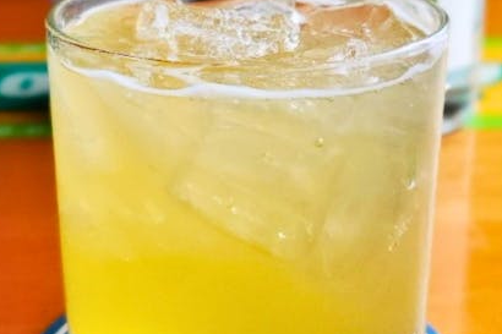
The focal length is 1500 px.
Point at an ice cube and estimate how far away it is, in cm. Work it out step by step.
Location: (218, 27)
Edge pixels: (135, 31), (299, 25)
Size in the image = √((299 - 135)² + (31 - 25)²) = 164 px
Physical size ≈ 3.8 cm
Distance = focal length · physical size / size in the image = 1500 · 3.8 / 164 = 34.8 cm
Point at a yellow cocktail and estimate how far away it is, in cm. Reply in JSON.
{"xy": [244, 191], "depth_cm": 31.1}
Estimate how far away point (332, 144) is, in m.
0.313
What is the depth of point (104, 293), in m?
0.326
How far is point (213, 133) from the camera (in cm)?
30.9
